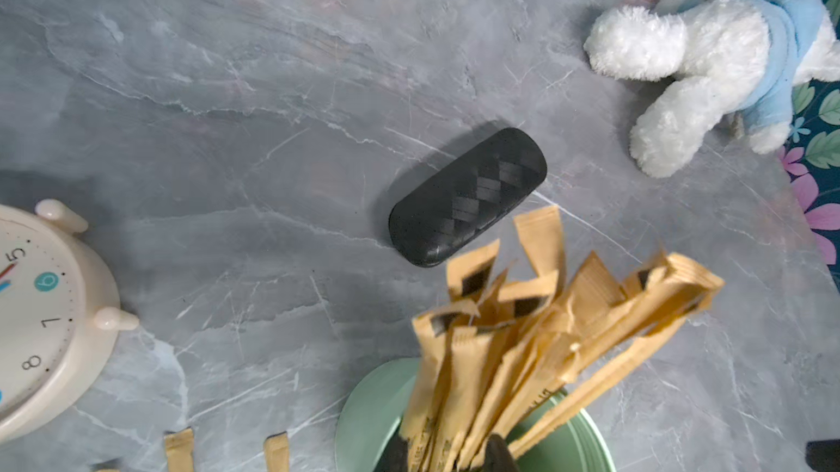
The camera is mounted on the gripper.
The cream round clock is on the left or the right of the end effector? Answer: Left.
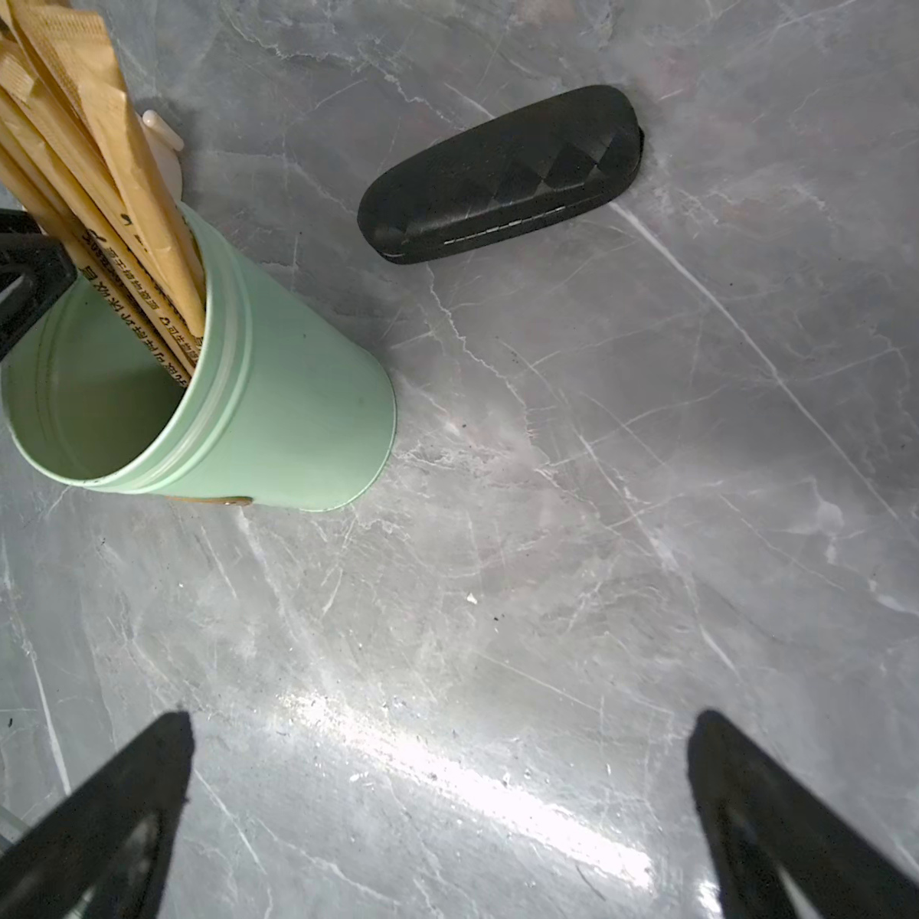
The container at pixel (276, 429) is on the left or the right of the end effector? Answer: Left.
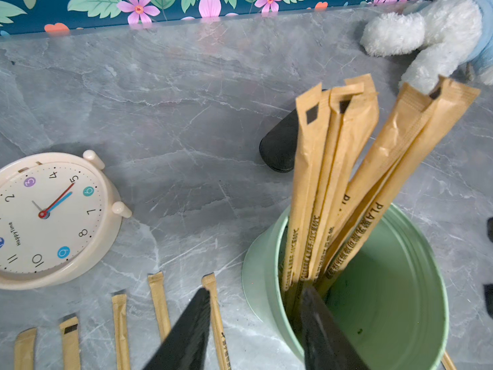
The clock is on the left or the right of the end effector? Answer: Left.
